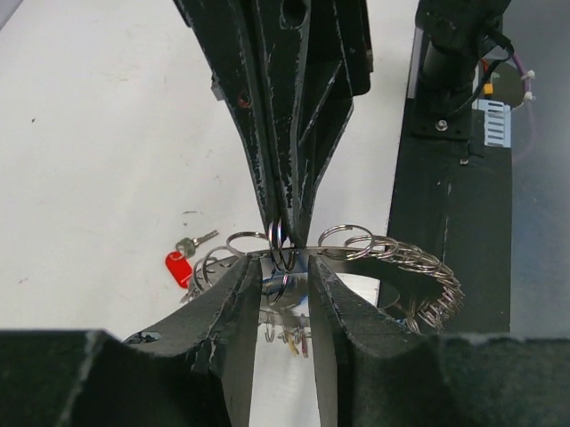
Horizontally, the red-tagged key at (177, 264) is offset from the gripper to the left.
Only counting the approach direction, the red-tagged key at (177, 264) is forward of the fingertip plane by 0.157 meters.
